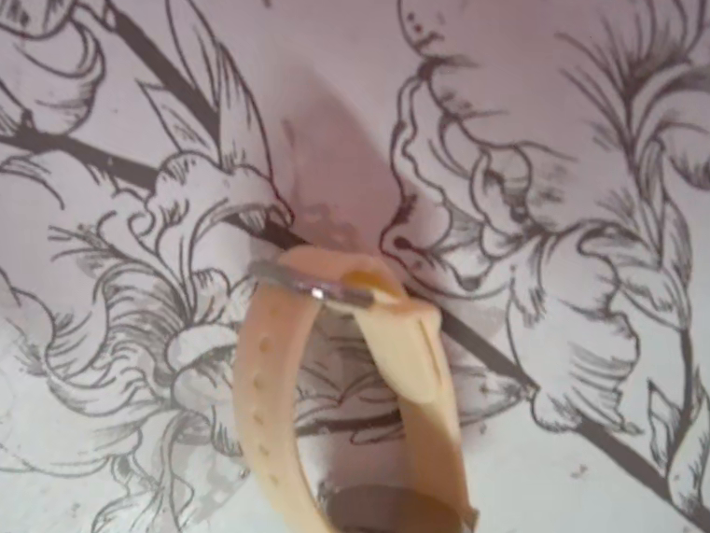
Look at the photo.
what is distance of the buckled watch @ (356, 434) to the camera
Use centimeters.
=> roughly 14.4cm
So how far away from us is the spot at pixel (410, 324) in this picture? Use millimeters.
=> roughly 117mm
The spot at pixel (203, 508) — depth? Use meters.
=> roughly 0.139m
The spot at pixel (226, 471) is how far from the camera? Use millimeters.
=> roughly 137mm
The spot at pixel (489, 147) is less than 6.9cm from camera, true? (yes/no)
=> no
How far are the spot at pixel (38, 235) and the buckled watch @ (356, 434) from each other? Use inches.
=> roughly 3.1in
